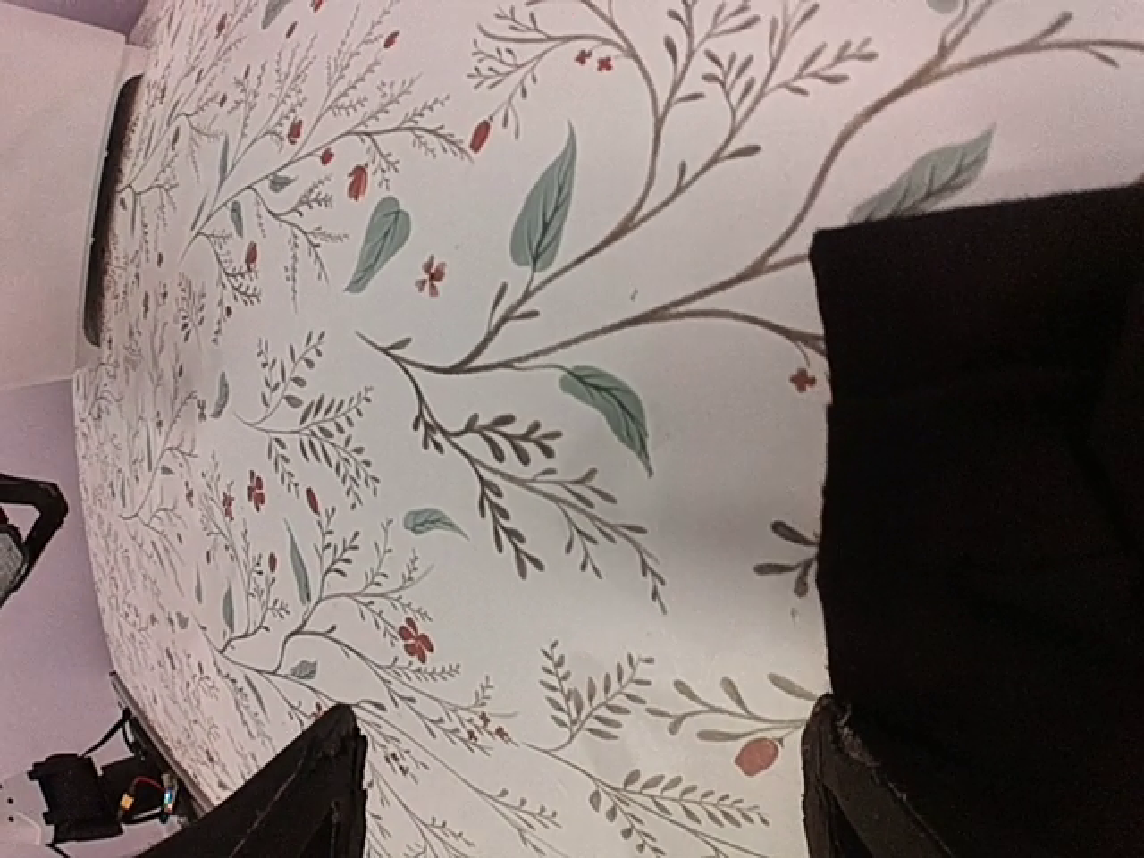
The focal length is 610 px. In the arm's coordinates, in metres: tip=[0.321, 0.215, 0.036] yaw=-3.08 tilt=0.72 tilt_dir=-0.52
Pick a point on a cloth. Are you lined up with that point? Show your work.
Cloth: at (984, 522)
Where the gripper would land if lowered vertically: (668, 671)
Offset right in the image ≈ 0.057 m
Offset up in the image ≈ 0.038 m
Image right, in the arm's axes = (cos(yaw), sin(yaw)) = (cos(-3.08), sin(-3.08)) = (-0.998, -0.062)
Image up, in the arm's axes = (-sin(yaw), cos(yaw)) = (0.062, -0.998)
Move = offset right · image right + offset up · image up = 0.057 · (-0.998, -0.062) + 0.038 · (0.062, -0.998) = (-0.055, -0.041) m
Goal = tip + move = (0.321, 0.215) + (-0.055, -0.041) = (0.266, 0.174) m
Distance to move = √((-0.055)² + (-0.041)²) = 0.069 m
Lined up (within 0.02 m)? 0.069 ≥ 0.02, so no
